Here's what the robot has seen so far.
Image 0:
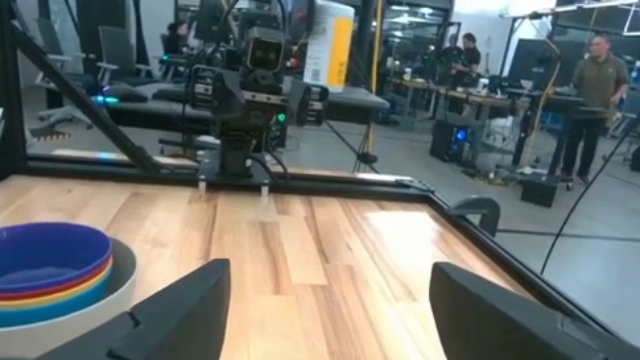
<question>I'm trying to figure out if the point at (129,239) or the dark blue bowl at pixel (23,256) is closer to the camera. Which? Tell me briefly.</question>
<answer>The dark blue bowl at pixel (23,256) is nearer the lens.</answer>
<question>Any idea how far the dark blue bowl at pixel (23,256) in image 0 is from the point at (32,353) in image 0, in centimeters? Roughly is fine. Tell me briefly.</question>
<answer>I'd say 12 centimeters.</answer>
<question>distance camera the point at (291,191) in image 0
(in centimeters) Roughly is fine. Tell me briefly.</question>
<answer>It's 77 centimeters away.</answer>
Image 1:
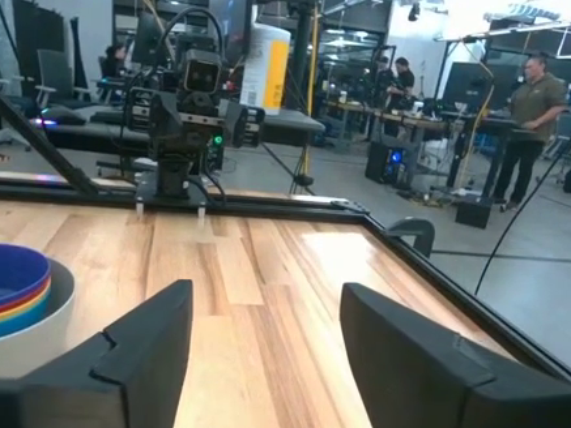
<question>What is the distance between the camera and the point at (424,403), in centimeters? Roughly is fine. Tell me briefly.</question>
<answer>About 7 centimeters from the camera.</answer>
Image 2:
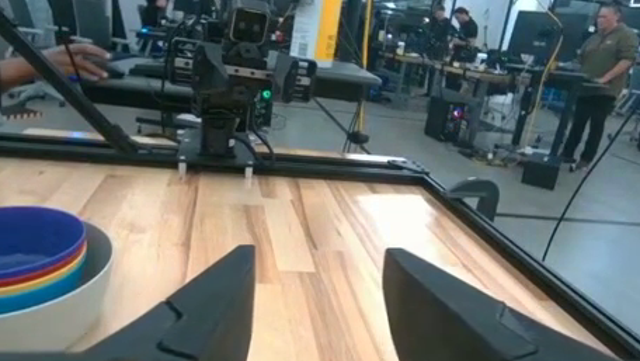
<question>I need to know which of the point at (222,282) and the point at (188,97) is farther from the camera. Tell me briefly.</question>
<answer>The point at (188,97), it's more distant.</answer>
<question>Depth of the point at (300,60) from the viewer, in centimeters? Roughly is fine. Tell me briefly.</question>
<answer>58 centimeters from the camera.</answer>
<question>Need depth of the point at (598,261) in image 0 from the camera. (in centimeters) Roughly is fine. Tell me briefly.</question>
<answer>The depth is 296 centimeters.</answer>
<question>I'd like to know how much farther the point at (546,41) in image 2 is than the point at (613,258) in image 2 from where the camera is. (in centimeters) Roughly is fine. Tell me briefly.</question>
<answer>146 centimeters farther.</answer>
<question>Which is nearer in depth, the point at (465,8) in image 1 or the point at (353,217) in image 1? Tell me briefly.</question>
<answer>The point at (353,217) in image 1, it seems.</answer>
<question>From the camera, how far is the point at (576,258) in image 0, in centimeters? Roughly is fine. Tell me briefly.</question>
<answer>I'd say 296 centimeters.</answer>
